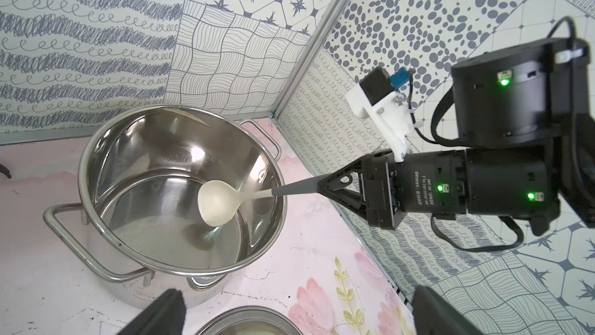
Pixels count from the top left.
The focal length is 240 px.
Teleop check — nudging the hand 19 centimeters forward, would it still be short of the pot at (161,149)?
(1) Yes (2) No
(1)
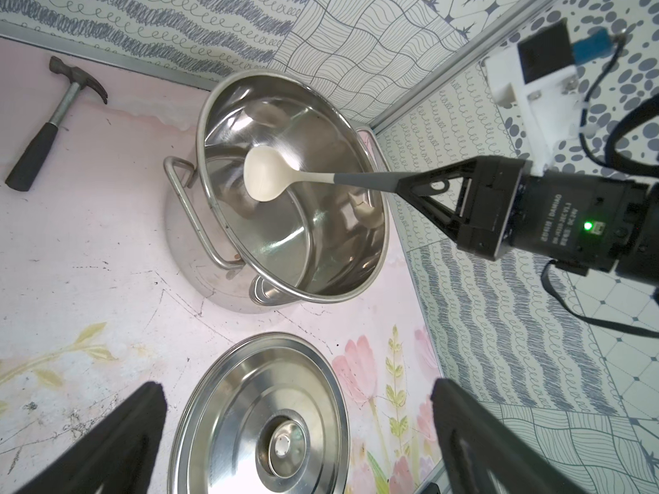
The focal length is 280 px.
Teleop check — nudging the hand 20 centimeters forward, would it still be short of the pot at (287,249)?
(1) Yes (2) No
(1)
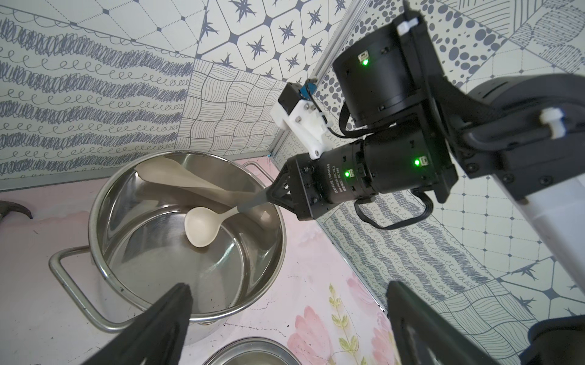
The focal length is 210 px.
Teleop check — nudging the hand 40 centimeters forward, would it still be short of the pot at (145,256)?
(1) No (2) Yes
(1)
